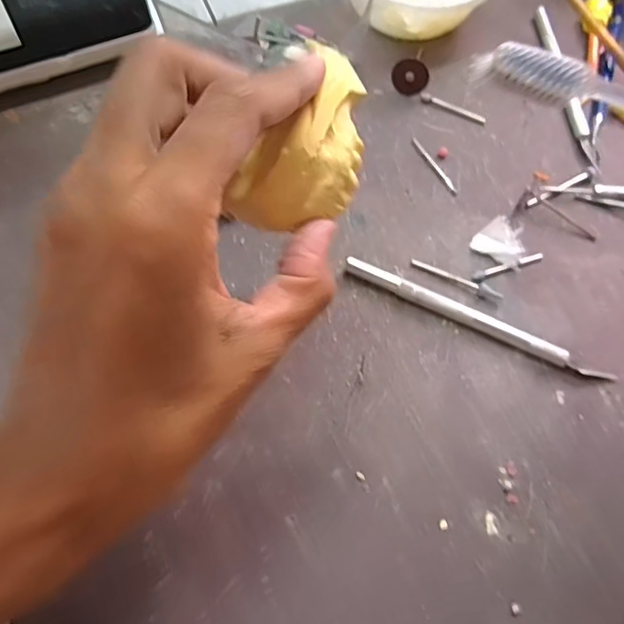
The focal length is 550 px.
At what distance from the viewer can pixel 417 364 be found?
266 mm

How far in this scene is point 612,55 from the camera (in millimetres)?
349

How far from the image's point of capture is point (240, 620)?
0.713 feet

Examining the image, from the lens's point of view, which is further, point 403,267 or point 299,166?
point 403,267

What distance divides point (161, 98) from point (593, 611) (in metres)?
0.248

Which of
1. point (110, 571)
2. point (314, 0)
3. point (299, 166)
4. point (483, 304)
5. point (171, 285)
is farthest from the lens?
point (314, 0)

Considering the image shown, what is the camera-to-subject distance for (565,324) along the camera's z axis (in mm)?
279

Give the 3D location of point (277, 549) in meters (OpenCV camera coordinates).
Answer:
(-0.014, 0.098, 0.228)

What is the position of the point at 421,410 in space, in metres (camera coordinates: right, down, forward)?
(0.051, 0.046, 0.257)

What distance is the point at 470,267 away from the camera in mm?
290

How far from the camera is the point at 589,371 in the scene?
264 millimetres

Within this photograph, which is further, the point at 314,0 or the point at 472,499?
the point at 314,0

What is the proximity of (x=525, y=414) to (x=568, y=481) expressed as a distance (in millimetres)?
33

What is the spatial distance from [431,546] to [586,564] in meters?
0.064

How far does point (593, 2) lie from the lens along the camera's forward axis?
0.367m

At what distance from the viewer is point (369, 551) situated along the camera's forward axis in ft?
0.753

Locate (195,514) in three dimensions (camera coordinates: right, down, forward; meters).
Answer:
(-0.049, 0.085, 0.232)

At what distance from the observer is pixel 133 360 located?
5.35 inches

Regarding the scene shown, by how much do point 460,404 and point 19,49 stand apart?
0.297 m

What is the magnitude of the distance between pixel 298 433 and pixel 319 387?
24 millimetres

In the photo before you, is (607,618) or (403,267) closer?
(607,618)

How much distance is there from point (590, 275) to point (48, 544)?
276mm

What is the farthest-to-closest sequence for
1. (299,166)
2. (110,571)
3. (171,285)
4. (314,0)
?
(314,0) > (110,571) > (299,166) > (171,285)
